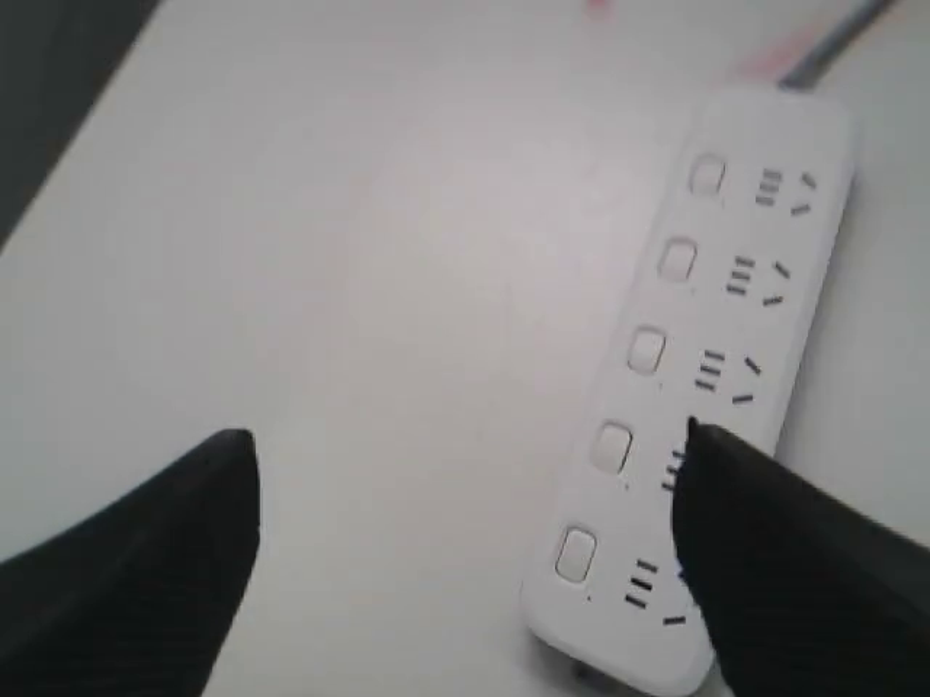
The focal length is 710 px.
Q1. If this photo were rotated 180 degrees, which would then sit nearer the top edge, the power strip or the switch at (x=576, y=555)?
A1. the switch

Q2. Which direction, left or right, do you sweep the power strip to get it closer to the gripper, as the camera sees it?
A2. left

